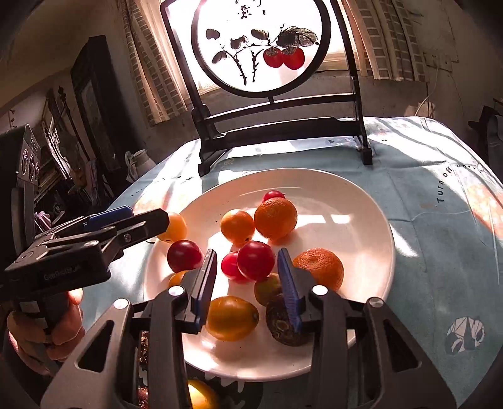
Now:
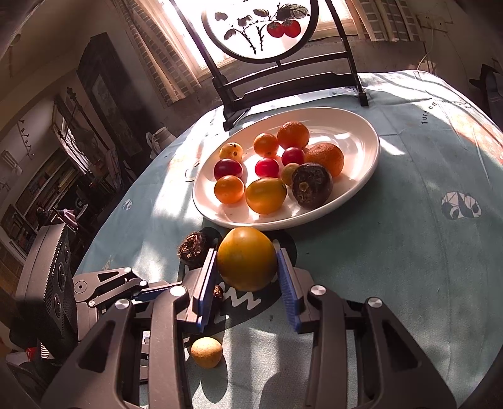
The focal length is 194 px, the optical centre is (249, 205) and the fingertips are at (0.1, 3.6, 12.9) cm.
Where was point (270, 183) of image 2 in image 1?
[236, 311]
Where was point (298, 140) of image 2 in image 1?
[281, 225]
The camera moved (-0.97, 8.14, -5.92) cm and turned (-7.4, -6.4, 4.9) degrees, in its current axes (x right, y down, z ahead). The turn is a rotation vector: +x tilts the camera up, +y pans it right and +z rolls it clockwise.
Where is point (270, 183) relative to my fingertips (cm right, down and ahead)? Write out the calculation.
Same point in image 1: (236, 311)
Lens distortion: too large to triangulate
Depth ≈ 18.8 cm
Right of the camera = (x − centre x) × depth / focal length = (270 − 249) × 18.8 / 194 = 2.0 cm
Down from the camera = (y − centre y) × depth / focal length = (183 − 205) × 18.8 / 194 = -2.1 cm
Offset = (right, down, depth) − fingertips = (2.0, -2.1, 18.8) − (0.1, 3.6, 12.9) = (1.9, -5.7, 5.9) cm
Would the fingertips close on that exact spot? no
